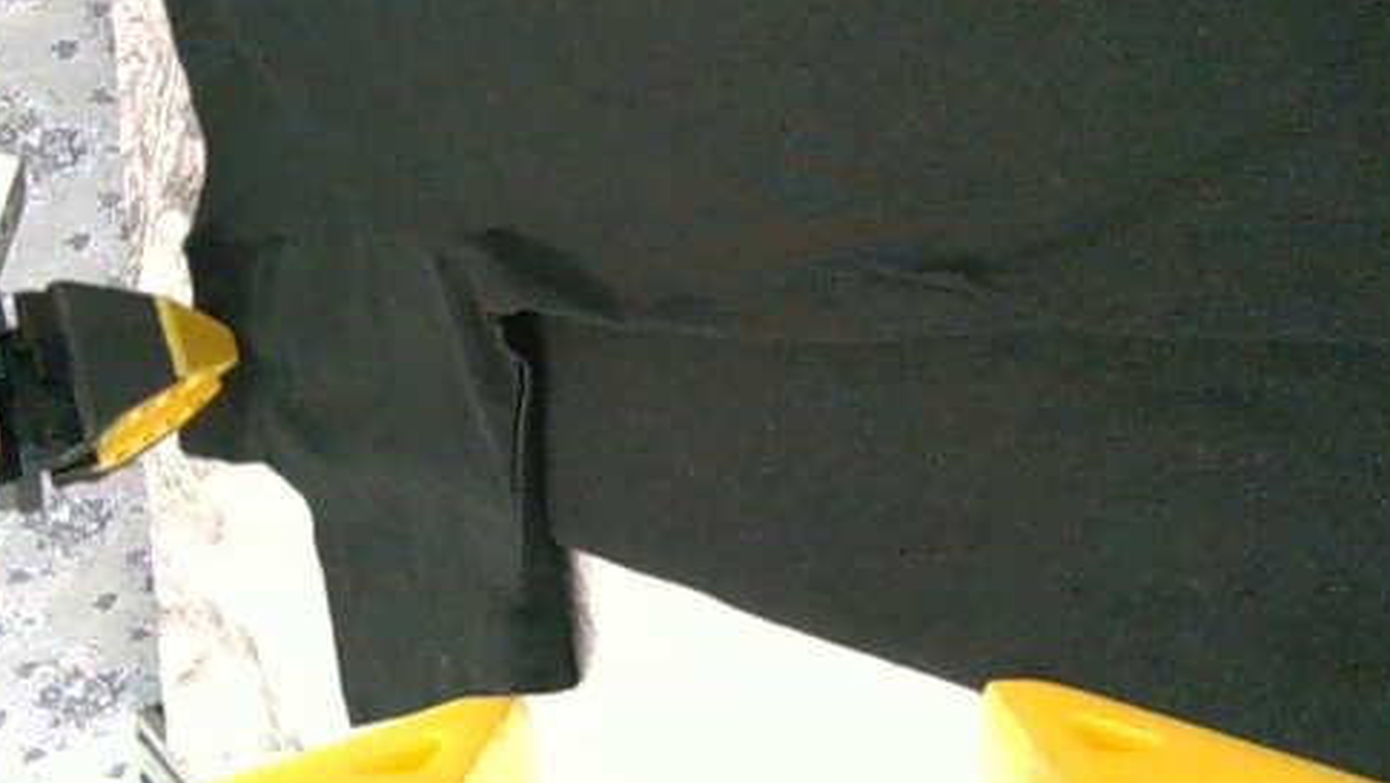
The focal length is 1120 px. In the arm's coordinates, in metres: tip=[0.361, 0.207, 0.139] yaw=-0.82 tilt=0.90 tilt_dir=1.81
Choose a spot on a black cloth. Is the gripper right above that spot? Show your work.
Black cloth: at (958, 150)
Spot straight below the gripper: (1321, 506)
Gap right in the image: about -0.067 m
Gap up in the image: about 0.061 m
Image right, in the arm's axes = (cos(yaw), sin(yaw)) = (cos(-0.82), sin(-0.82)) = (0.682, -0.731)
Image up, in the arm's axes = (-sin(yaw), cos(yaw)) = (0.731, 0.682)
Move = gap right * image right + gap up * image up = -0.067 * (0.682, -0.731) + 0.061 * (0.731, 0.682) = (-0.001, 0.091) m
Target = tip + move = (0.361, 0.207) + (-0.001, 0.091) = (0.360, 0.298) m
Length of the move = sqrt((-0.001)^2 + 0.091^2) = 0.091 m
Lined up (within 0.02 m)? 0.091 >= 0.02, so no
